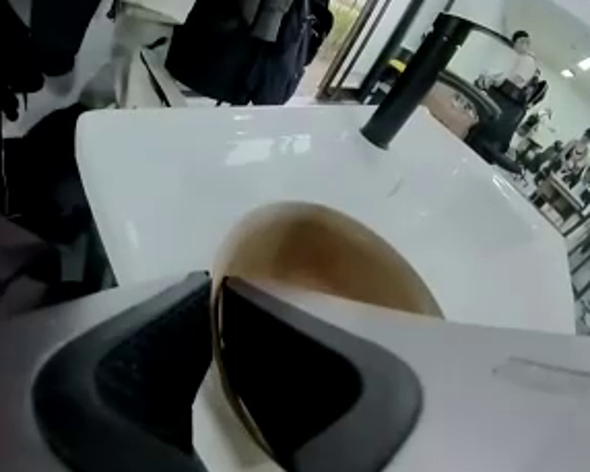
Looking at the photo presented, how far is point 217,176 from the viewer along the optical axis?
213 millimetres

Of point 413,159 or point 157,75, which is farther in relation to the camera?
point 157,75

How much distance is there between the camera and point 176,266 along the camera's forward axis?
16.6cm

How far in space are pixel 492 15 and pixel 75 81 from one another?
462.0 centimetres

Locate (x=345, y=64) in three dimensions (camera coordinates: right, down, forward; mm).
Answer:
(509, -1445, 2484)

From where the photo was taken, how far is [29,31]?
0.291m

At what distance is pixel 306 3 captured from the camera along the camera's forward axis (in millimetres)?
701

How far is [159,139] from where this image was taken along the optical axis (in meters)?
0.190

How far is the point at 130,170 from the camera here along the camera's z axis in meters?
0.169

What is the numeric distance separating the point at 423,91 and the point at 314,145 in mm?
161

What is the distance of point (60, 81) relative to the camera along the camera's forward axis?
698 millimetres

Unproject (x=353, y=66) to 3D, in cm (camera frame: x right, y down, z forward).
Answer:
(61.1, -149.8, 262.2)

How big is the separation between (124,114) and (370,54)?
10.194 ft

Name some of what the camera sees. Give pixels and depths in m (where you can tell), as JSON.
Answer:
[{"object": "bowl", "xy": [347, 258]}, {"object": "faucet", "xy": [419, 81], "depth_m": 0.338}]

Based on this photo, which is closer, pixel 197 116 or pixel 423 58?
pixel 197 116

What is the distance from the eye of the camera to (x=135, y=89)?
0.666m

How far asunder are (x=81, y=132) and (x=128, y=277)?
9.6 cm

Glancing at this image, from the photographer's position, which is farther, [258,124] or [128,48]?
[128,48]
